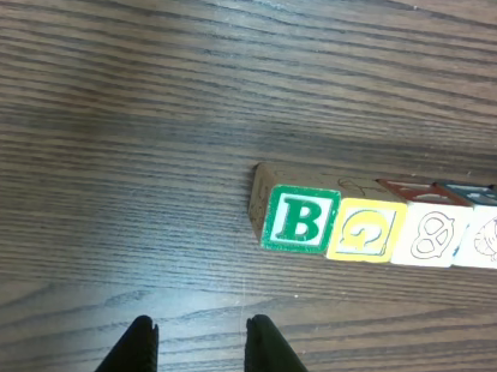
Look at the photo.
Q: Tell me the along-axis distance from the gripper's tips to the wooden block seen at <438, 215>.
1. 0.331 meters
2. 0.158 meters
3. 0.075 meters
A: 3
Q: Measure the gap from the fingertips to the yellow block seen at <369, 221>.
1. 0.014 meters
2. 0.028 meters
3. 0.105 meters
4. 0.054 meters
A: 3
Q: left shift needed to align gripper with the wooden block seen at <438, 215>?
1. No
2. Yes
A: 1
